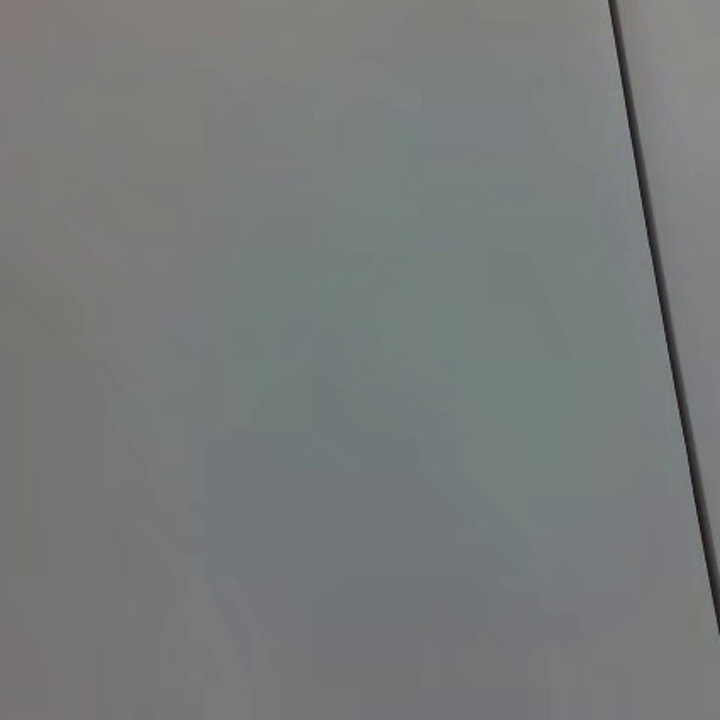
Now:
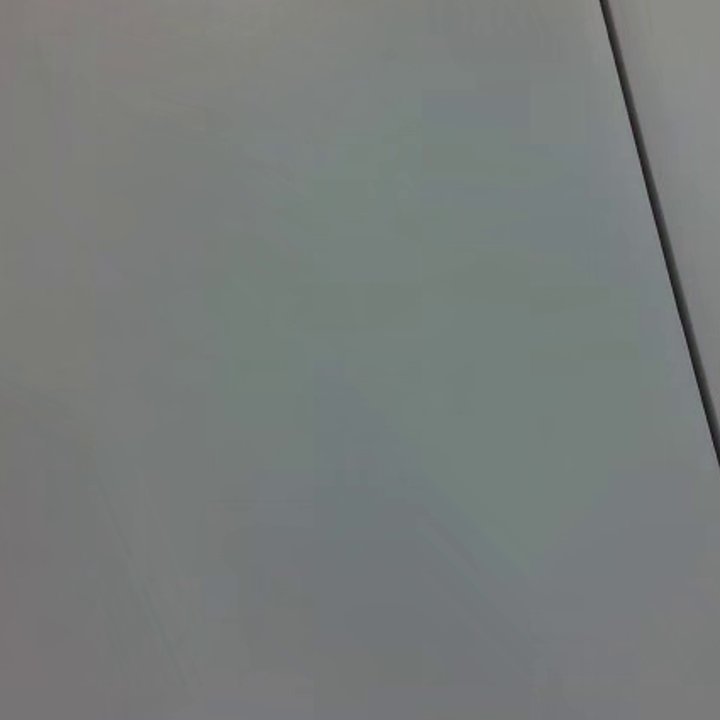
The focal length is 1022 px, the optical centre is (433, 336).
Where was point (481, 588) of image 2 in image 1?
[447, 473]
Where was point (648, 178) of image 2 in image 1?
[629, 108]
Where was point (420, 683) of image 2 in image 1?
[385, 553]
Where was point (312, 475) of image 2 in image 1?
[296, 360]
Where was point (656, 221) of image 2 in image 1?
[633, 149]
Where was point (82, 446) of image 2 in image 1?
[78, 318]
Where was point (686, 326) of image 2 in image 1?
[653, 249]
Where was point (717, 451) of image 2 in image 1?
[671, 365]
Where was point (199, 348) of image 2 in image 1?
[194, 234]
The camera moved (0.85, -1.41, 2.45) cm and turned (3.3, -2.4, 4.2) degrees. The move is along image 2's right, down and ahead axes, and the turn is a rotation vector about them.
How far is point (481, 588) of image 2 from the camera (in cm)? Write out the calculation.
In image 1: (447, 473)
Lens distortion: small
With the camera's turn undone = (447, 473) rotated by (-3.3, 2.4, -4.2) degrees = (502, 531)
Shift in y = 531 - 588 = -57 px
Pixels from centre = 531 - 336 = 195 px
Depth = (focal length × move down - pixels from centre × move ahead) / shift = (1022 × (-1.41) - 195 × 2.45) / (-57) = (-1441.02 - 477.75) / (-57) = -1918.77 / (-57) = 33.7 cm
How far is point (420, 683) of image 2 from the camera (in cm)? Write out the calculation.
In image 1: (385, 553)
Lens distortion: small
With the camera's turn undone = (385, 553) rotated by (-3.3, 2.4, -4.2) degrees = (446, 617)
Shift in y = 617 - 683 = -66 px
Pixels from centre = 617 - 336 = 281 px
Depth = (focal length × move down - pixels from centre × move ahead) / shift = (1022 × (-1.41) - 281 × 2.45) / (-66) = (-1441.02 - 688.45) / (-66) = -2129.47 / (-66) = 32.3 cm
